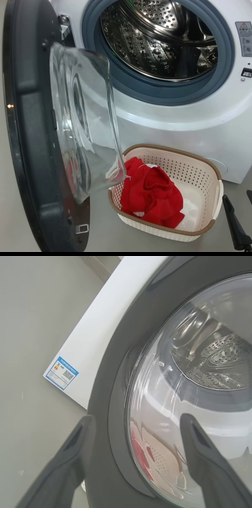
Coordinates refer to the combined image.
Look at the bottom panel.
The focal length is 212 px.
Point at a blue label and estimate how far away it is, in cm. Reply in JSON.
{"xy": [61, 373], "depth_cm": 61.4}
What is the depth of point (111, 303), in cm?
44.1
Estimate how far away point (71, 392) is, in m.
0.654
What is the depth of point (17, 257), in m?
0.761
